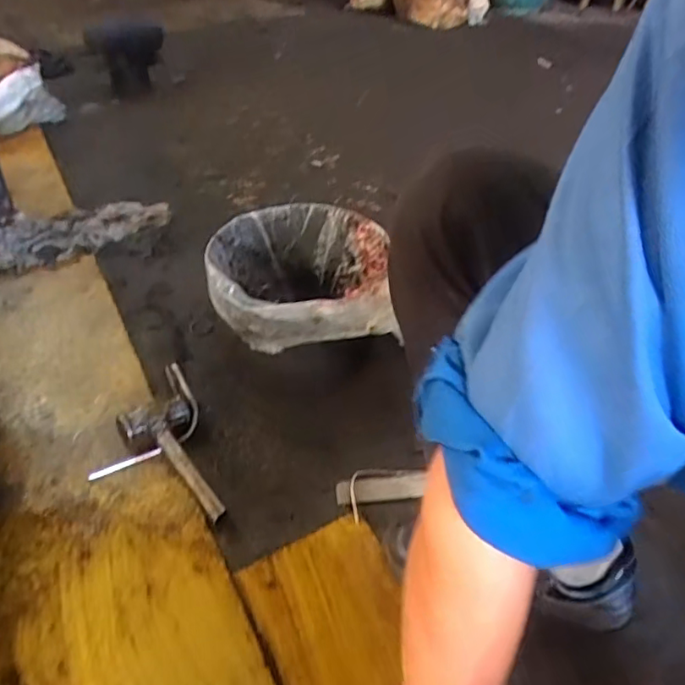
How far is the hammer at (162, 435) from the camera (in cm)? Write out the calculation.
Opposite edges: (168, 399), (214, 523)
True size across the view ≈ 18.0 cm
Size in pixels = √((214 - 168)² + (523 - 399)²) = 132 px
Focal length ≈ 550 px
Distance = focal length · true size / size in pixels = 550 · 18.0 / 132 = 75.0 cm
